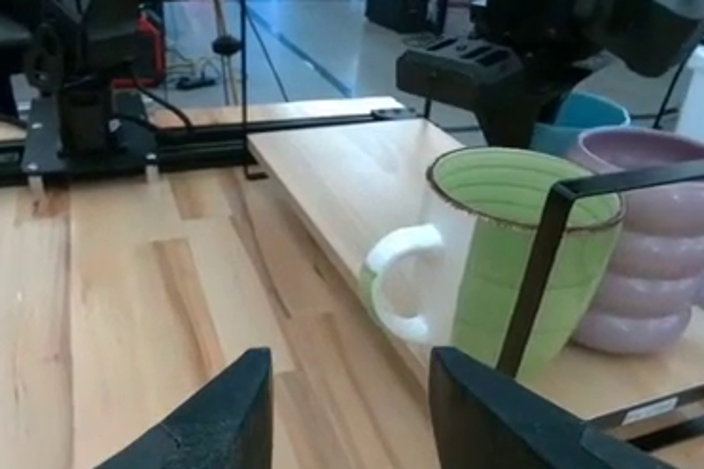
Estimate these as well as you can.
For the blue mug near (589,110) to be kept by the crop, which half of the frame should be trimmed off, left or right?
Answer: Left.
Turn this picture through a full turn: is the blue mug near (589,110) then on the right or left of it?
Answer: Right.
